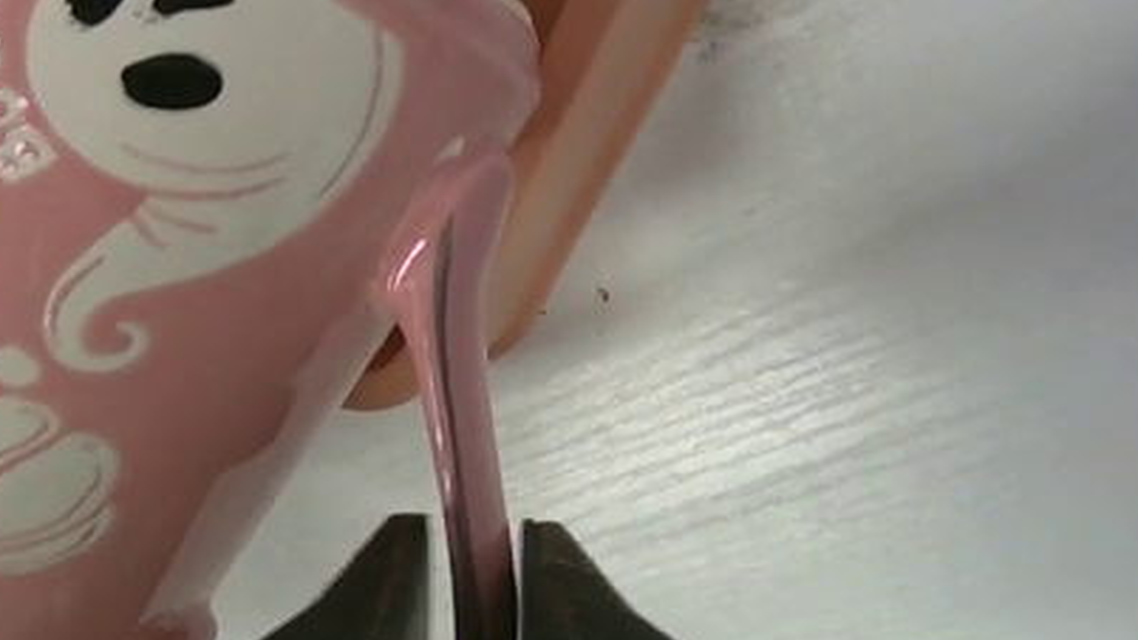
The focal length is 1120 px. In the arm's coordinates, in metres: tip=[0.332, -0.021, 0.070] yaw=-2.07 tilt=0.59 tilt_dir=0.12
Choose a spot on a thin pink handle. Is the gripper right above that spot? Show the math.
Thin pink handle: pixel (468, 431)
Spot straight below the gripper: (613, 370)
Gap right in the picture ≈ 0.005 m, after correcting for the viewing angle (in raw pixels, the point is left of the landing spot)
Gap up in the picture ≈ 0.022 m, after correcting for the viewing angle (in raw pixels, the point is below the landing spot)
Picture right, in the arm's axes = (cos(yaw), sin(yaw)) = (cos(-2.07), sin(-2.07)) = (-0.479, -0.878)
Picture up, in the arm's axes = (-sin(yaw), cos(yaw)) = (0.878, -0.479)
Move = gap right · picture right + gap up · picture up = 0.005 · (-0.479, -0.878) + 0.022 · (0.878, -0.479) = (0.017, -0.015) m
Target = tip + move = (0.332, -0.021) + (0.017, -0.015) = (0.349, -0.036) m
Length of the move = √(0.017² + (-0.015)²) = 0.023 m
Lined up (within 0.02 m)? 0.023 ≥ 0.02, so no
